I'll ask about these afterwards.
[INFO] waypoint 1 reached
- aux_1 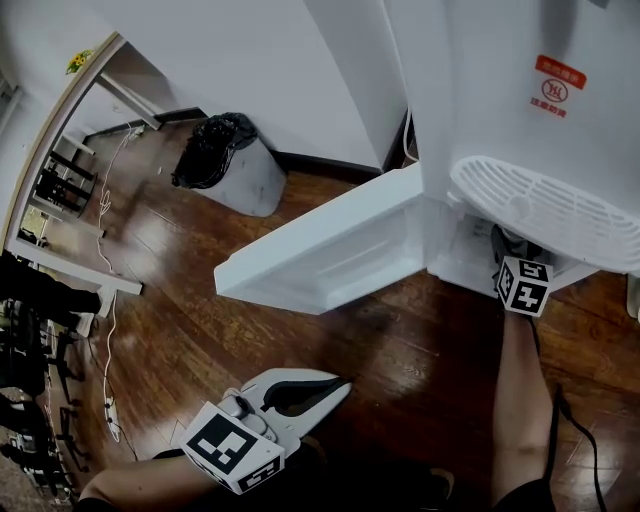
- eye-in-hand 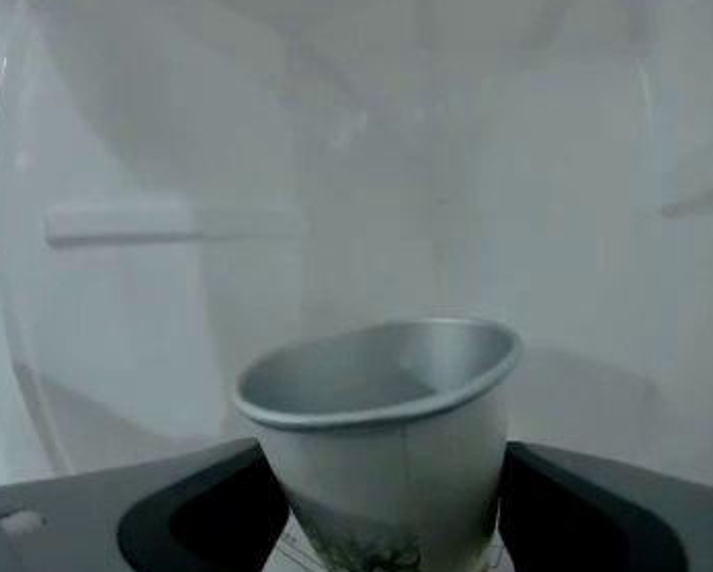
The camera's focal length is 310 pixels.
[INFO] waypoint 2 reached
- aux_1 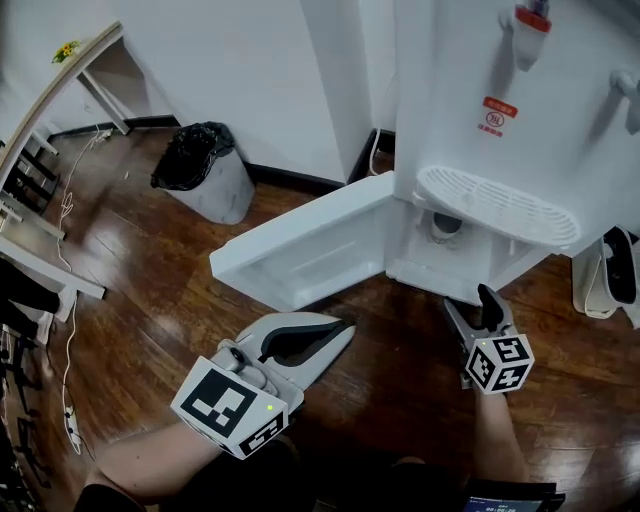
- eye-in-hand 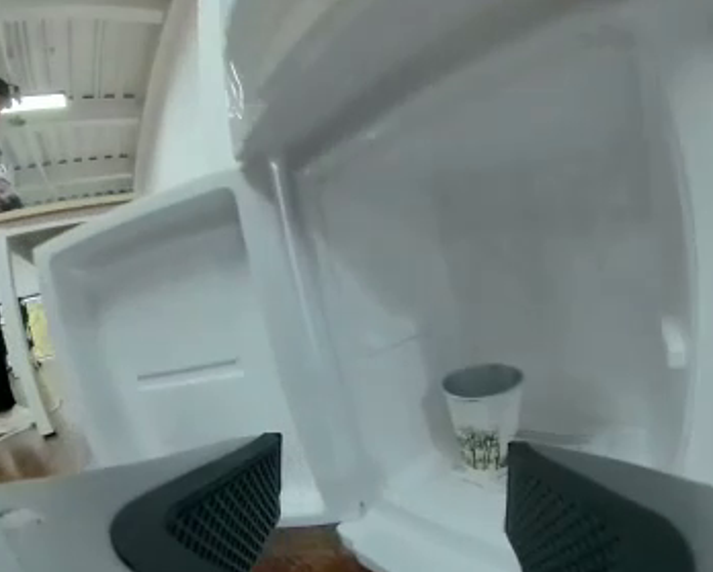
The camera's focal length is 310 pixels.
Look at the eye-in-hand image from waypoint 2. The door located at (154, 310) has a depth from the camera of 31.3 centimetres.
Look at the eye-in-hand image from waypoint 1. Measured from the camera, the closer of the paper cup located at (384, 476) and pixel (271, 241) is the paper cup located at (384, 476).
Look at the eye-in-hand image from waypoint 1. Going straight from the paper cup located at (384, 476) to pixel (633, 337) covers 13.8 centimetres.
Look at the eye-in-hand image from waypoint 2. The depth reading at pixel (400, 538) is 23.6 centimetres.
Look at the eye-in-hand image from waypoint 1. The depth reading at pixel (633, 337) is 11.0 centimetres.
